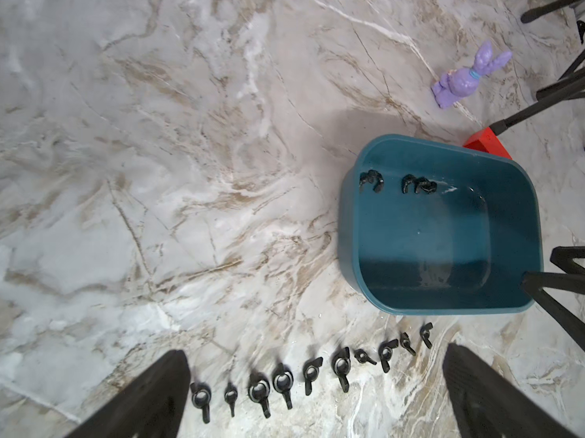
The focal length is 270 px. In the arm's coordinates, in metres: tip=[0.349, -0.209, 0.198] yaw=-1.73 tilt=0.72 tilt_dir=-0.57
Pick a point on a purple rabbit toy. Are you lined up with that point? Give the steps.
Purple rabbit toy: pixel (457, 85)
Spot straight below the gripper: (255, 299)
Gap right in the picture ≈ 0.233 m
Gap up in the picture ≈ 0.239 m
Picture right, in the arm's axes = (cos(yaw), sin(yaw)) = (cos(-1.73), sin(-1.73)) = (-0.159, -0.987)
Picture up, in the arm's axes = (-sin(yaw), cos(yaw)) = (0.987, -0.159)
Move = gap right × picture right + gap up × picture up = 0.233 × (-0.159, -0.987) + 0.239 × (0.987, -0.159) = (0.199, -0.268) m
Goal = tip + move = (0.349, -0.209) + (0.199, -0.268) = (0.548, -0.477) m
Distance to move = √(0.199² + (-0.268)²) = 0.334 m
Lined up (within 0.02 m)? 0.334 ≥ 0.02, so no
